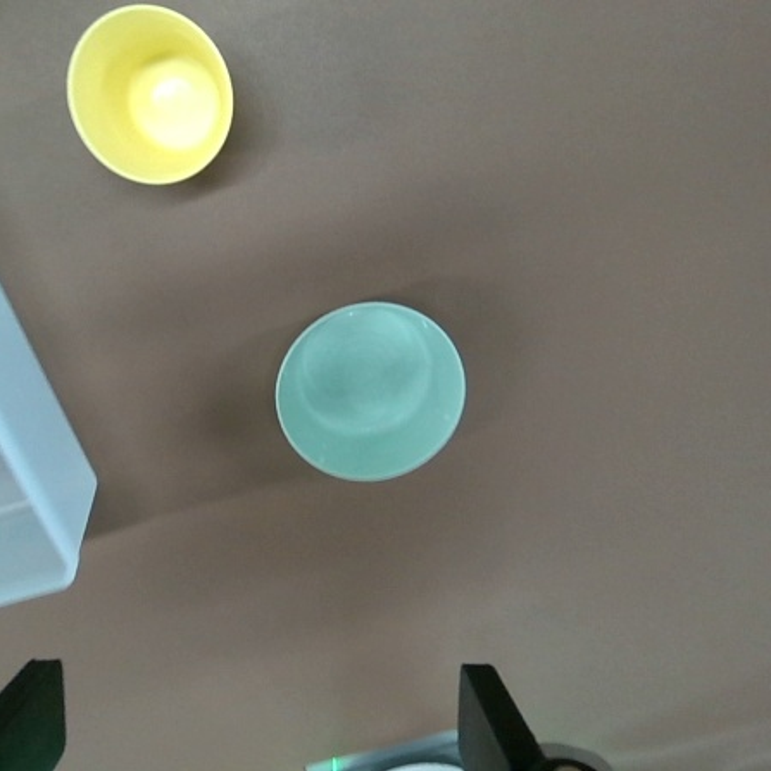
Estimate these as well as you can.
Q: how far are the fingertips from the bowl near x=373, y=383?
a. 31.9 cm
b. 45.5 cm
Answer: a. 31.9 cm
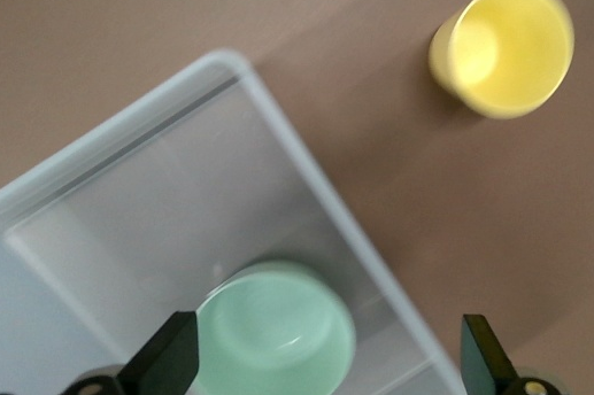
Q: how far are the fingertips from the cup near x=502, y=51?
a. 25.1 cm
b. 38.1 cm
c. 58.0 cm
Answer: a. 25.1 cm
